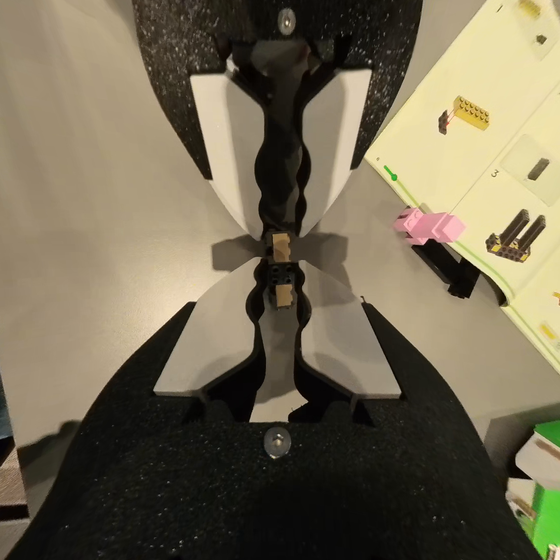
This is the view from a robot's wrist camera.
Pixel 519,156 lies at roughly 18.6 centimetres from the camera.
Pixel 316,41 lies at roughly 8.2 centimetres from the camera.
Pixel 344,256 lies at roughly 18.2 centimetres from the camera.
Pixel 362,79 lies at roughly 9.1 centimetres from the camera.
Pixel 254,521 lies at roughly 4.0 centimetres from the camera.
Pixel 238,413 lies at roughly 18.9 centimetres from the camera.
